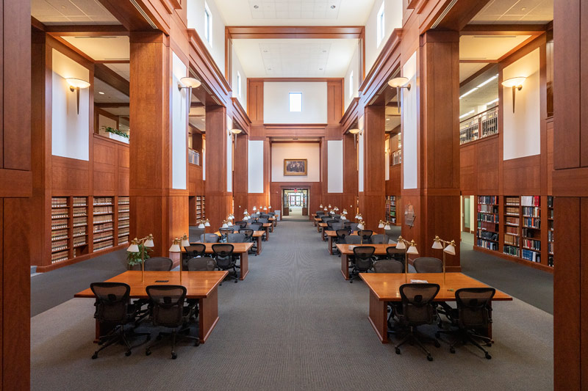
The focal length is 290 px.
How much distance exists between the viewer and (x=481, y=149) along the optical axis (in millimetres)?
10859

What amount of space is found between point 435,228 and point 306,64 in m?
14.8

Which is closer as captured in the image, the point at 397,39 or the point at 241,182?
the point at 397,39

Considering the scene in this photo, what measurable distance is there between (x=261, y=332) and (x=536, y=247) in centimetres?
859

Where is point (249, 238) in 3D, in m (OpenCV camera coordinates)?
(-1.63, 1.59, 10.49)

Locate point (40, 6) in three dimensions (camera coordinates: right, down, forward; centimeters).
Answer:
(-590, -440, 666)

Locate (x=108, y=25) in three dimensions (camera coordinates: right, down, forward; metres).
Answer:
(-4.72, -4.34, 7.29)

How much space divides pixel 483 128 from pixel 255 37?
11.2 meters

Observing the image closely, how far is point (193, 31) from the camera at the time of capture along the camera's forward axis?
8.36 meters

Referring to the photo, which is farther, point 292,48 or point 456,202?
point 292,48

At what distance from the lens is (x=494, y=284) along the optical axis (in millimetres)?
6762

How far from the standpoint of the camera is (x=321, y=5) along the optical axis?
1236cm

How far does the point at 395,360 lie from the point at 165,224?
5.75 meters

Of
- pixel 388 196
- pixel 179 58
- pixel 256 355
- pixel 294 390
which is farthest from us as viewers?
pixel 388 196

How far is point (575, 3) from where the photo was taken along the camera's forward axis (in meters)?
2.37

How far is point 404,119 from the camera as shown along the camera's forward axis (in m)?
8.48

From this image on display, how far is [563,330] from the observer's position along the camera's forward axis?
244 centimetres

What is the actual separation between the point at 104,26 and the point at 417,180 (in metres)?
8.93

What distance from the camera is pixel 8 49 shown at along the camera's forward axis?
7.67ft

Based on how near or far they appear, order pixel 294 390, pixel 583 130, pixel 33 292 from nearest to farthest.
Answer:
pixel 583 130 < pixel 294 390 < pixel 33 292

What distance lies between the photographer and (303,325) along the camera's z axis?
189 inches

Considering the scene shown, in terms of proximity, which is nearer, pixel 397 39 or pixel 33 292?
pixel 33 292

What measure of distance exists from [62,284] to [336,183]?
54.9 ft
